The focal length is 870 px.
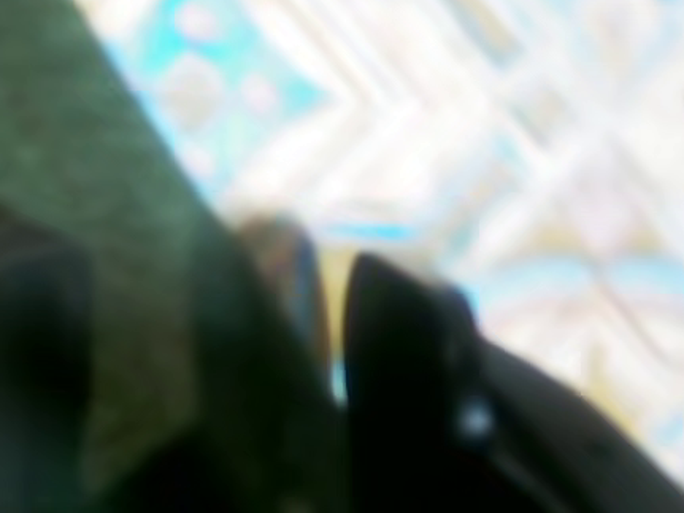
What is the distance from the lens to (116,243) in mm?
110

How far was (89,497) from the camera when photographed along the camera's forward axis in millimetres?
106

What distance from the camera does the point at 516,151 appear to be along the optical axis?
0.445 feet

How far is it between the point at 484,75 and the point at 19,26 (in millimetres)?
66

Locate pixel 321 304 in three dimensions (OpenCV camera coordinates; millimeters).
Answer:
(-3, 7, 120)

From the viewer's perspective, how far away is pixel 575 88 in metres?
0.138

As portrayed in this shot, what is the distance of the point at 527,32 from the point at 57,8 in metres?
0.067

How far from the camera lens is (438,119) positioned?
0.132 metres

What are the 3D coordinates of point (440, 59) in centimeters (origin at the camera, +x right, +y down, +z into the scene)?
(1.3, -2.7, 13.2)

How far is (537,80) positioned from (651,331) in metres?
0.041

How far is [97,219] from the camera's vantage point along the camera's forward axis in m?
0.111

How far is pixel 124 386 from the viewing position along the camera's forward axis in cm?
10.7

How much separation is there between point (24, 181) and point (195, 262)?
0.026 meters

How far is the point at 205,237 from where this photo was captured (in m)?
0.115

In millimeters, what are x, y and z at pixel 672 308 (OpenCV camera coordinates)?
(48, 9, 143)

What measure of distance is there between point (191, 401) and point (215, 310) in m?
0.012

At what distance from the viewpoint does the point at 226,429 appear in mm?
111
